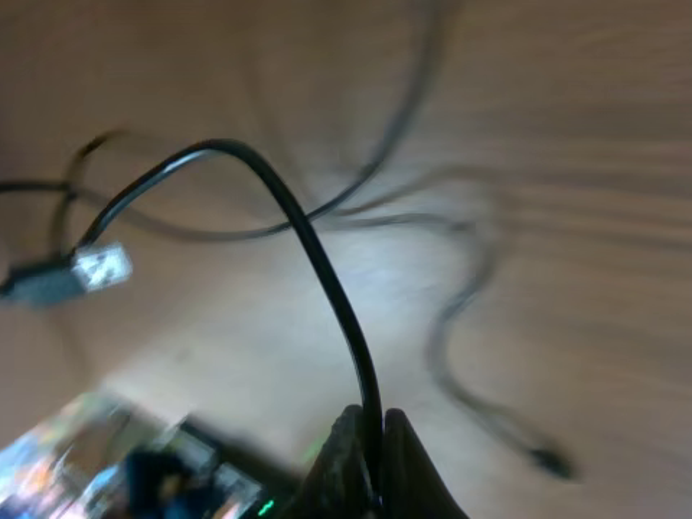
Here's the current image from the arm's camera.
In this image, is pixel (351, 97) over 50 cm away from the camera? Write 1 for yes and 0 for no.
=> 0
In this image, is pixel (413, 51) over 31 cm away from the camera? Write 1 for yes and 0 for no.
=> 0
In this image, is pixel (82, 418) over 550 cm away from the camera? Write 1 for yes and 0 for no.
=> 0
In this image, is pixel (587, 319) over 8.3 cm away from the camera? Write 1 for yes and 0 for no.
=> 1
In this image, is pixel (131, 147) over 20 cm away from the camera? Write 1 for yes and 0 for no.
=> 1
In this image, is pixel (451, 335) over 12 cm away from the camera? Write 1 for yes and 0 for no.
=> 1
